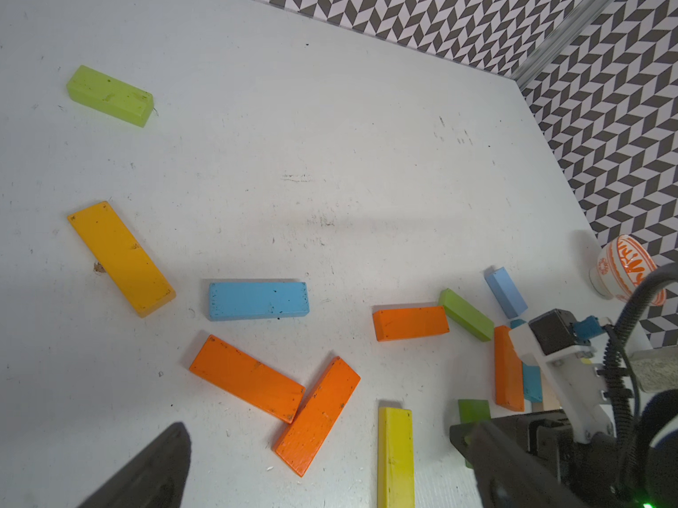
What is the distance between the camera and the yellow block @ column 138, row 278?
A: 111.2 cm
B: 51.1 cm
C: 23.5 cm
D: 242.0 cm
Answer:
C
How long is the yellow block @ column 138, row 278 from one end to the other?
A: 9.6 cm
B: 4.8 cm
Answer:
A
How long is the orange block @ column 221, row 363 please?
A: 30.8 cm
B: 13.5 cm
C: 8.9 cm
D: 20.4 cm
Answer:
C
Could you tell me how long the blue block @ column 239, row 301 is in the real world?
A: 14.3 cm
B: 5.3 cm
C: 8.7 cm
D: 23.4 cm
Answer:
C
